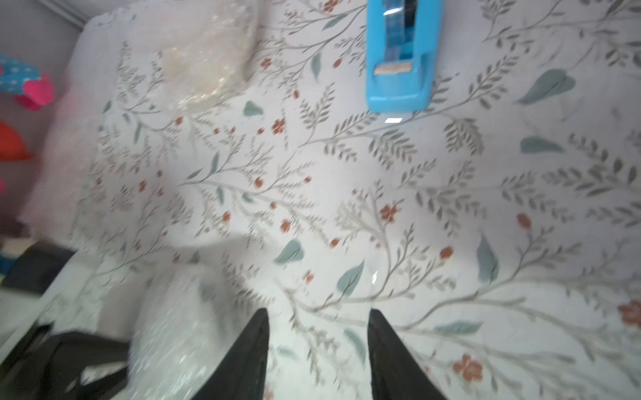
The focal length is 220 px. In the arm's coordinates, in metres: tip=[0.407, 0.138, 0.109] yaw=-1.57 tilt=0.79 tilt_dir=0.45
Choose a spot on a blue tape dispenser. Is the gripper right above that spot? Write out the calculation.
Blue tape dispenser: pixel (404, 22)
Spot straight below the gripper: (367, 291)
Offset right in the image ~ 0.044 m
Offset up in the image ~ 0.182 m
Image right, in the arm's axes = (cos(yaw), sin(yaw)) = (cos(-1.57), sin(-1.57)) = (0.001, -1.000)
Image up, in the arm's axes = (-sin(yaw), cos(yaw)) = (1.000, 0.001)
Move = offset right * image right + offset up * image up = 0.044 * (0.001, -1.000) + 0.182 * (1.000, 0.001) = (0.182, -0.044) m
New position = tip + move = (0.407, 0.138) + (0.182, -0.044) = (0.589, 0.094) m
Length of the move = sqrt(0.182**2 + (-0.044)**2) = 0.187 m
Lined up (within 0.02 m)? 0.187 >= 0.02, so no
